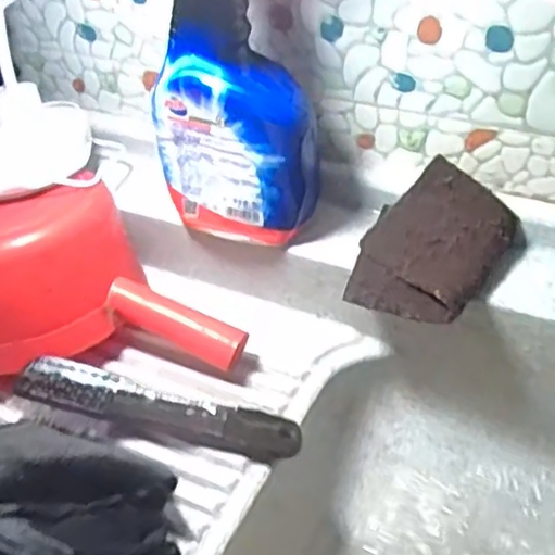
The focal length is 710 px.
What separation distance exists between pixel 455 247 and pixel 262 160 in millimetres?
154

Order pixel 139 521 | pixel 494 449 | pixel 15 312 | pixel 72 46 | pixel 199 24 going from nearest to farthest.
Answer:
pixel 139 521, pixel 199 24, pixel 15 312, pixel 494 449, pixel 72 46

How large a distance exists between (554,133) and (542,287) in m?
0.110

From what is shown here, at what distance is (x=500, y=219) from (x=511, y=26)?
0.451 feet

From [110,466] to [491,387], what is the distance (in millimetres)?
296

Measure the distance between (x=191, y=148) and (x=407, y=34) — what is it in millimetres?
179

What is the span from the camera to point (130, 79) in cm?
63.9

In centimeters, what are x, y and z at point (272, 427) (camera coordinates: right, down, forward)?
(-0.4, 10.5, 50.8)

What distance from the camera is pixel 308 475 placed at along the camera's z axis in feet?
1.786

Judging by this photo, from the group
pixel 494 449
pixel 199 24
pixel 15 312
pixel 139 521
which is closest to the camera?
pixel 139 521

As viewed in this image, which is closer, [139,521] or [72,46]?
[139,521]

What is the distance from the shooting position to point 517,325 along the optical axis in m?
0.507

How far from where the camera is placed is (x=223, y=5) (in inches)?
18.23

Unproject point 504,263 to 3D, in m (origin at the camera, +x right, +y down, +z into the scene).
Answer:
(0.169, -0.011, 0.526)

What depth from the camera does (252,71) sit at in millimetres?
501

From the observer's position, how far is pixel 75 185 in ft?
1.885

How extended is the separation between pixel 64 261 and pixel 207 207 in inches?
4.57

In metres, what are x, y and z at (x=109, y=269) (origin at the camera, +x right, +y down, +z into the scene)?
(-0.133, -0.006, 0.568)

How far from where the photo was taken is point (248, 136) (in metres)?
0.508

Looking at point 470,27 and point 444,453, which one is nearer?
point 470,27

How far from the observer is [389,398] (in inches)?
23.74

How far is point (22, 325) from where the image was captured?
0.533m
